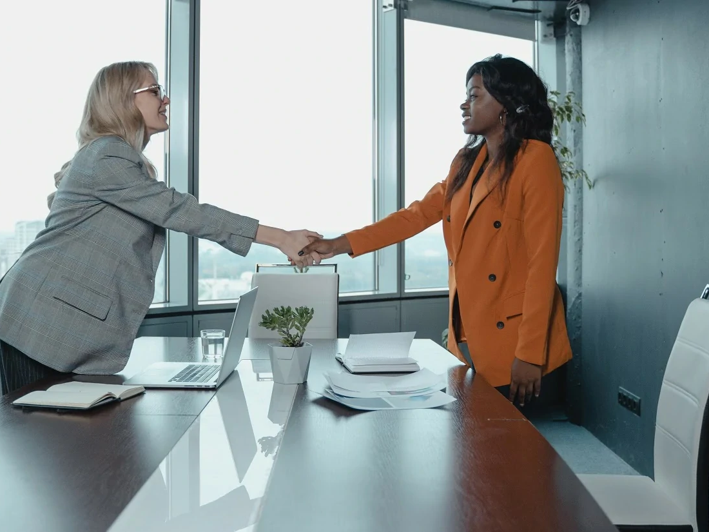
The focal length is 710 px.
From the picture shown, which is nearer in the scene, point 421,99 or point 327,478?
point 327,478

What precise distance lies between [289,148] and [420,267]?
1.18 m

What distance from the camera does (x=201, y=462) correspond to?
3.83 ft

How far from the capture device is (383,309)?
4500mm

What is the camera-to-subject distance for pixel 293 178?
4.36m

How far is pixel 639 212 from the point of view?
139 inches

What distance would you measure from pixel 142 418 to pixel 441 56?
3.86 m

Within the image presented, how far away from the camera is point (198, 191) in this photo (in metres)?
3.90

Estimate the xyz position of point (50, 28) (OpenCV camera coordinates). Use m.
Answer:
(-1.51, -1.18, 3.46)

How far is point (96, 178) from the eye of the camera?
190 centimetres

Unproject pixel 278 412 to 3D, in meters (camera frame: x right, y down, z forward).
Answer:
(-0.17, 0.31, 1.53)

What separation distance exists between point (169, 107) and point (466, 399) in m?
2.73

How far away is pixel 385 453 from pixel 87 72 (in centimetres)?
306

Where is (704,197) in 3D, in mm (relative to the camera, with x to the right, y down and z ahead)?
(1379, -273, 2923)

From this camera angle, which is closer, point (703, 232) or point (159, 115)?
point (159, 115)

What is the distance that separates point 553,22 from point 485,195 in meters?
3.05

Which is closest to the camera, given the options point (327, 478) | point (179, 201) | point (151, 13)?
point (327, 478)

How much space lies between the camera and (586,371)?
424 centimetres

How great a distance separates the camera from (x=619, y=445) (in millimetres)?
3719

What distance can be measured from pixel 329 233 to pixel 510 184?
245 cm

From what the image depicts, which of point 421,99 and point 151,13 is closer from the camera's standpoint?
point 151,13

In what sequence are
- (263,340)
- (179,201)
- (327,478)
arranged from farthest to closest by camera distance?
(263,340)
(179,201)
(327,478)

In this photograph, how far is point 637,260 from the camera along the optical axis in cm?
357
